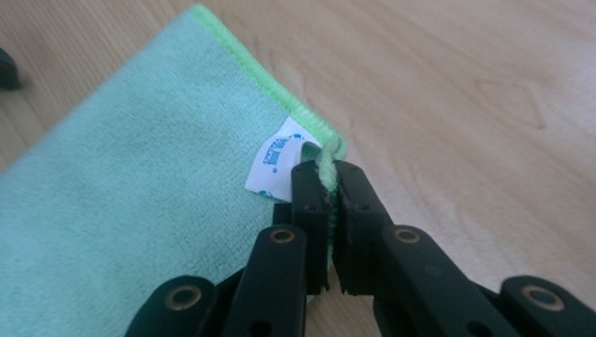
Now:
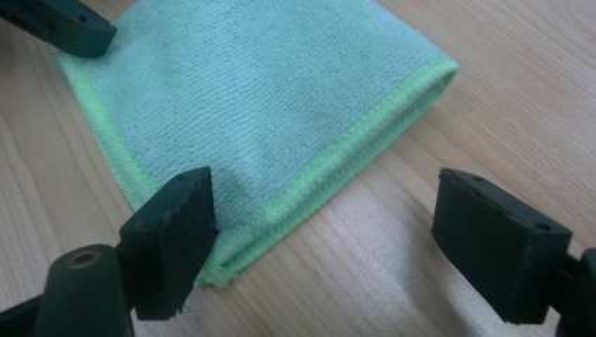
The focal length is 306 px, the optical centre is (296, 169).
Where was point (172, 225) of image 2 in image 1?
on the gripper
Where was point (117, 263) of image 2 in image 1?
on the gripper
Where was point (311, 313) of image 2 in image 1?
out of view
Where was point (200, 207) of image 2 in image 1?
on the gripper
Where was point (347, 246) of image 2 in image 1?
out of view
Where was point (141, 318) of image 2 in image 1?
on the gripper
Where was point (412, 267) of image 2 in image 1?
out of view
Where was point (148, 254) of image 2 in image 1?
on the gripper
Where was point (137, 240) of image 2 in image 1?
on the gripper
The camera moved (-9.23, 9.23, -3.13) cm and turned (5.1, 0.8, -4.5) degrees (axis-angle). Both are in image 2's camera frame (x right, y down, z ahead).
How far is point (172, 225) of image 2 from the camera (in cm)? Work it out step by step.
Match in image 1: it moves with the camera, so can't triangulate
Depth by eye ≈ 6.5 cm
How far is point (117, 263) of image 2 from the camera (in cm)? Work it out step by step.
Match in image 1: it moves with the camera, so can't triangulate
Depth by eye ≈ 5.8 cm
